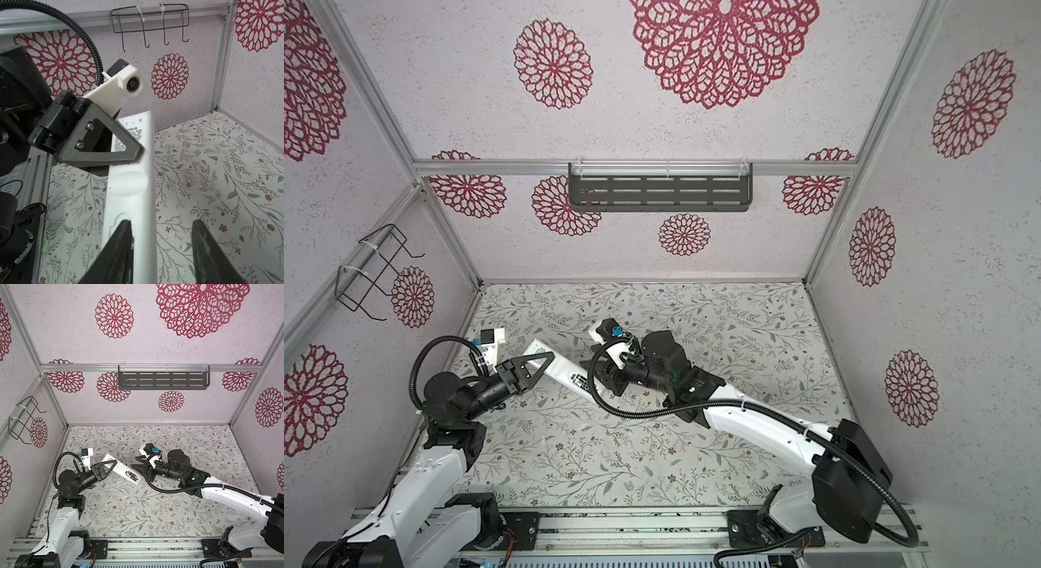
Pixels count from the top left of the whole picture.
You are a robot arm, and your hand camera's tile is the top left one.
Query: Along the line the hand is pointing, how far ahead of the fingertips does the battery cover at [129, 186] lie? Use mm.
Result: Something like 51 millimetres.
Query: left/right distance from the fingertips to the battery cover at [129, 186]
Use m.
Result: 0.028 metres left.
